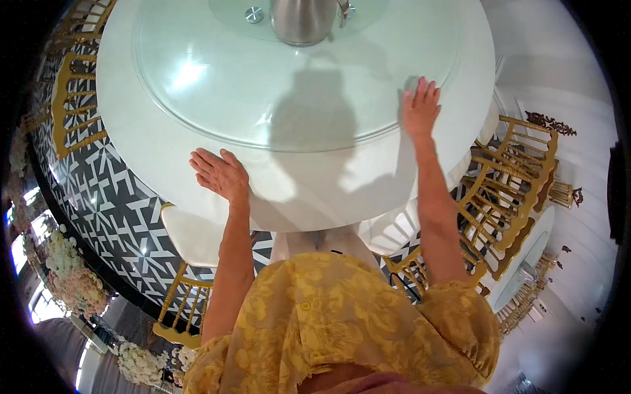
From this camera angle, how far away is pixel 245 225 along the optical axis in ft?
1.377

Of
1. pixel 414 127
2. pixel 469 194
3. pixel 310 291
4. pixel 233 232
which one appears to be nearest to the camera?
pixel 310 291

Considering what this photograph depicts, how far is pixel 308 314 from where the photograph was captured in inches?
9.22

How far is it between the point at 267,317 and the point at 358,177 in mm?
405

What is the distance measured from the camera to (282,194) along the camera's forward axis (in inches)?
20.53

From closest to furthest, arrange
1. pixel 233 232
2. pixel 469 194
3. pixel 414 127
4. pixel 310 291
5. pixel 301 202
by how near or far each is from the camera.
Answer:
pixel 310 291
pixel 233 232
pixel 414 127
pixel 301 202
pixel 469 194

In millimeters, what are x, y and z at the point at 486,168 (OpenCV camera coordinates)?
(943, -139, 814)

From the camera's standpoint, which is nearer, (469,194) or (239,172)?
(239,172)

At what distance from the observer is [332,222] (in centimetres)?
57.9

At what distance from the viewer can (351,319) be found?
0.228 metres

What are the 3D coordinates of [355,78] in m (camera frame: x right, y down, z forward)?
(0.095, -0.284, 0.433)

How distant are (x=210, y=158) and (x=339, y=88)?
35.8cm

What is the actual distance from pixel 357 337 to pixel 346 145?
0.418 metres

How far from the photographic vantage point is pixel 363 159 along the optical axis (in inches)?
20.00

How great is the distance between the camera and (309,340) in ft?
0.641

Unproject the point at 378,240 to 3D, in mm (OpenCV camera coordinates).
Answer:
(314, 241, 977)

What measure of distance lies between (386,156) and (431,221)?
0.737ft

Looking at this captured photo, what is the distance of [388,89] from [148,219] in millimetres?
1817

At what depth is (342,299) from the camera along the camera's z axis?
0.256 meters

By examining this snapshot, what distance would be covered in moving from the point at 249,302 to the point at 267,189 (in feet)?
1.027

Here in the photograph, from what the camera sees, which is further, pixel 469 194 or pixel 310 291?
pixel 469 194

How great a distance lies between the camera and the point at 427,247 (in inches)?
12.98

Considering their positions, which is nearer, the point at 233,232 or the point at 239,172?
the point at 233,232
